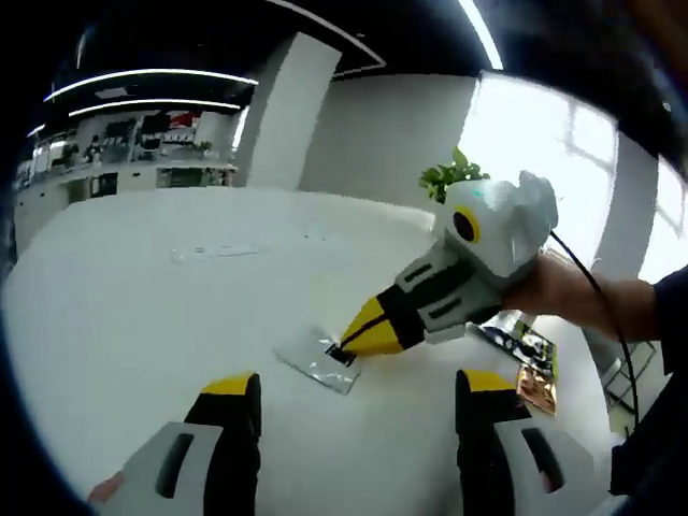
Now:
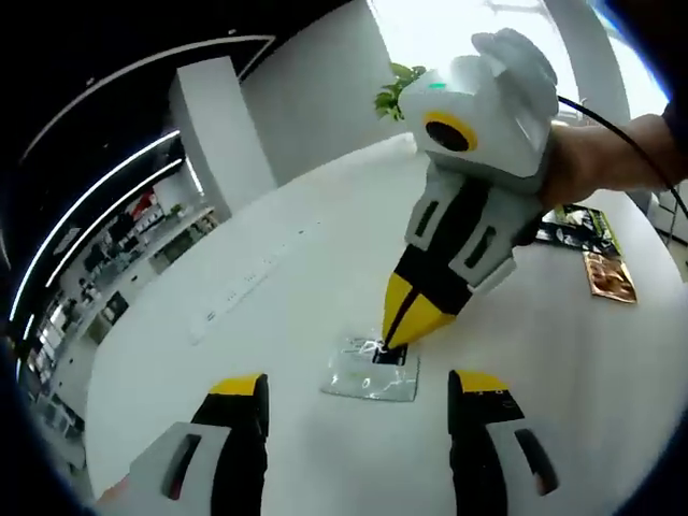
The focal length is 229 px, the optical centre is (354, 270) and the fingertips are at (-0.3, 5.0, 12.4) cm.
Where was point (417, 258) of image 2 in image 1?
[397, 295]
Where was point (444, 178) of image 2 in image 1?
[444, 252]
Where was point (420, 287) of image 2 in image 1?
[389, 315]
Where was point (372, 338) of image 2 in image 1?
[328, 338]
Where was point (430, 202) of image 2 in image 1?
[426, 263]
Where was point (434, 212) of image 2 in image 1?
[425, 271]
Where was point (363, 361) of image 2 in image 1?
[318, 348]
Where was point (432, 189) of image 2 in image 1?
[432, 256]
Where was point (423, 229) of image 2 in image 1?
[411, 278]
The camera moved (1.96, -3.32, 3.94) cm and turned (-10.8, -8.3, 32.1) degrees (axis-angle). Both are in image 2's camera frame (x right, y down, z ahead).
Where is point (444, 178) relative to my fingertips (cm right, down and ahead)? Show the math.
In image 1: (444, 252)
Lens distortion: too large to triangulate
Depth by eye ~ 13.9 cm
Right of the camera ~ 6.2 cm
Down from the camera ~ -6.3 cm
From the fingertips = (right, down, depth) - fingertips = (6.2, -6.3, 13.9) - (-0.3, 5.0, 12.4) = (6.5, -11.3, 1.5) cm
Would the fingertips close on that exact spot? no
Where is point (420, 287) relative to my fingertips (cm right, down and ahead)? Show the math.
In image 1: (389, 315)
Lens distortion: small
Without the rotation = (389, 315) rotated by (10.8, 8.3, -32.1) degrees = (429, 239)
Parallax in y = 239 - 287 = -48 px
Pixels from centre = 239 - 270 = -31 px
Depth = (focal length * move down - pixels from centre * move ahead) / parallax = (229 * (-3.32) - (-31) * 3.94) / (-48) = (-760.28 - (-122.14)) / (-48) = -638.14 / (-48) = 13.3 cm
Right of the camera ~ 4.0 cm
Down from the camera ~ 1.0 cm
From the fingertips = (right, down, depth) - fingertips = (4.0, 1.0, 13.3) - (-0.3, 5.0, 12.4) = (4.3, -4.0, 0.9) cm
Would the fingertips close on that exact spot? no
